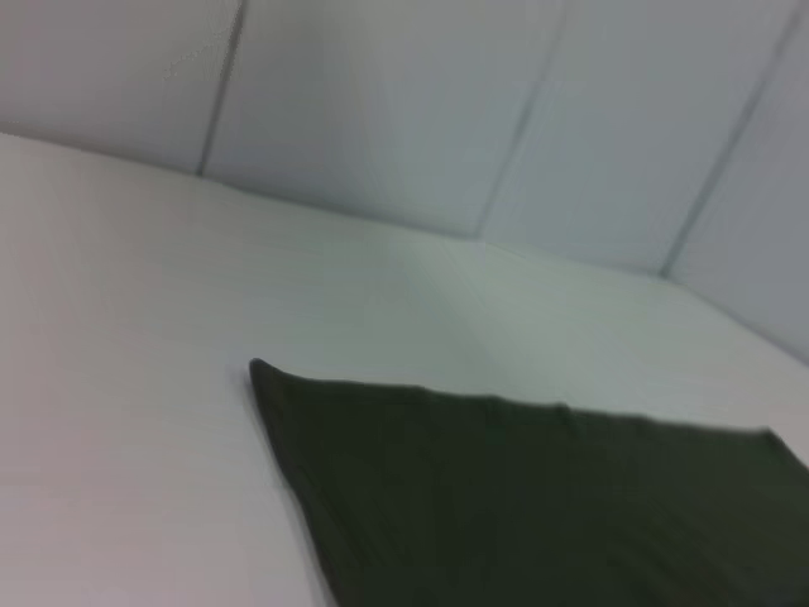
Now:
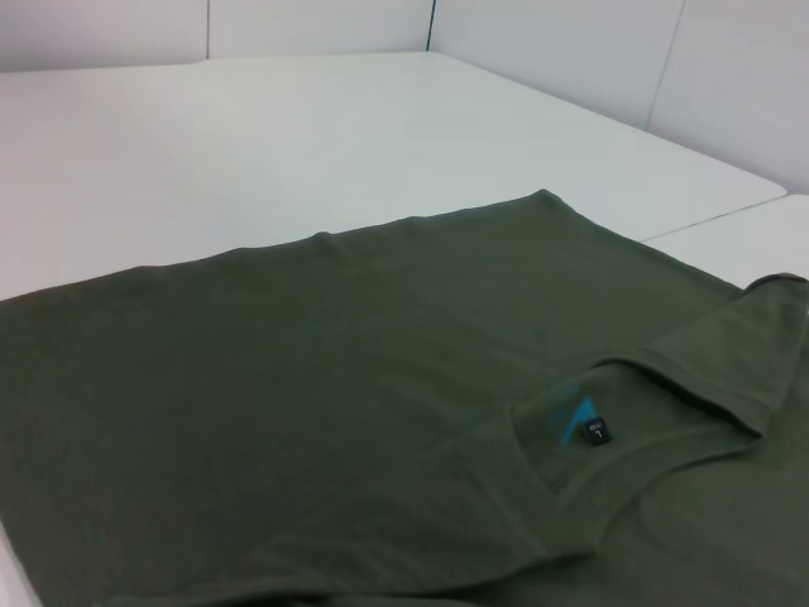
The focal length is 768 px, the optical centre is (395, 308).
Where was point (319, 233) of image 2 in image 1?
[559, 401]
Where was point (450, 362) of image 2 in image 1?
[670, 551]
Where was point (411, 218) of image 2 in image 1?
[642, 415]
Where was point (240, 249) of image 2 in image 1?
[495, 396]
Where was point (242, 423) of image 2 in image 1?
[489, 534]
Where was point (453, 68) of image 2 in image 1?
[687, 298]
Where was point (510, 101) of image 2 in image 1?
[739, 342]
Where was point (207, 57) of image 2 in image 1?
[478, 236]
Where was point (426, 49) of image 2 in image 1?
[663, 276]
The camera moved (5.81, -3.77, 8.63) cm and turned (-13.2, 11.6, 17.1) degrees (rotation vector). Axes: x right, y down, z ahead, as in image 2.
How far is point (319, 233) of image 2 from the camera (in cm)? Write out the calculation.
In image 1: (559, 401)
Lens distortion: small
With the camera's turn undone = (559, 401) rotated by (13.2, -11.6, -17.1) degrees = (396, 197)
Parallax in x = 396 - 319 = 77 px
Pixels from centre = 396 - 395 = 1 px
Depth = (focal length × move right - pixels from centre × move ahead) / parallax = (768 × 5.81 - 1 × 8.63) / 77 = (4462.08 - 8.63) / 77 = 4453.45 / 77 = 57.8 cm
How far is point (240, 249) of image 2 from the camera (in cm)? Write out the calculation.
In image 1: (495, 396)
Lens distortion: small
With the camera's turn undone = (495, 396) rotated by (13.2, -11.6, -17.1) degrees = (335, 210)
Parallax in x = 335 - 240 = 95 px
Pixels from centre = 335 - 395 = -60 px
Depth = (focal length × move right - pixels from centre × move ahead) / parallax = (768 × 5.81 - (-60) × 8.63) / 95 = (4462.08 - (-517.8)) / 95 = 4979.88 / 95 = 52.4 cm
